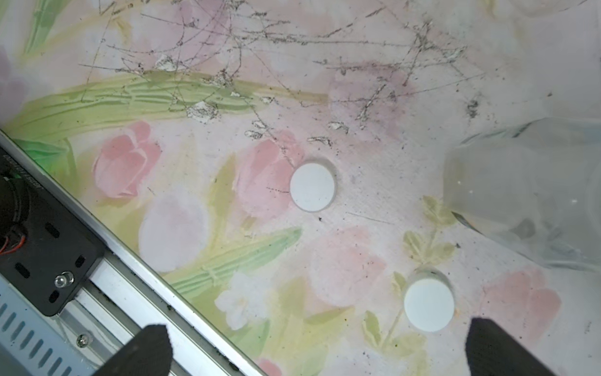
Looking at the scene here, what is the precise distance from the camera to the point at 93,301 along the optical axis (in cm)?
30.4

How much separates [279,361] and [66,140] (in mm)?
259

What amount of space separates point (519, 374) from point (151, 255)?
28.5 centimetres

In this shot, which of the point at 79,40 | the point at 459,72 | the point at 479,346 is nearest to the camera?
the point at 479,346

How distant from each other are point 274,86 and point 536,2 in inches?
9.02

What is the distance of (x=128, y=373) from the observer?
0.08 m

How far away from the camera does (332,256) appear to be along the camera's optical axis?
280mm

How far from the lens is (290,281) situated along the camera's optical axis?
285 mm

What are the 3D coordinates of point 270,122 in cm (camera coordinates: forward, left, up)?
(27.9, 2.5, 5.3)

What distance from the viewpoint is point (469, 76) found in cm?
25.9

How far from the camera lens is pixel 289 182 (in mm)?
279

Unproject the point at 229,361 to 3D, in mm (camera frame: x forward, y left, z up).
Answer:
(300, 59, -136)

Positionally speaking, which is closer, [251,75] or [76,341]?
[251,75]

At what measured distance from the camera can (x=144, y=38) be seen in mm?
287

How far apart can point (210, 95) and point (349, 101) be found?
0.12 meters

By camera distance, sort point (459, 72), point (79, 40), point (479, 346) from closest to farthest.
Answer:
point (479, 346) → point (459, 72) → point (79, 40)

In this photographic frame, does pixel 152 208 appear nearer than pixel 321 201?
No

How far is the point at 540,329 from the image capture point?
26.5 cm

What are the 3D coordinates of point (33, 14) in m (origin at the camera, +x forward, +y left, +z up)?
(0.296, 0.244, 0.149)

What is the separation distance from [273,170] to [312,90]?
7.2cm

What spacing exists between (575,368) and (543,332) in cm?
3.5

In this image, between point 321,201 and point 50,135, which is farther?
point 50,135

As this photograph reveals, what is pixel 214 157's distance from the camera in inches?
11.27
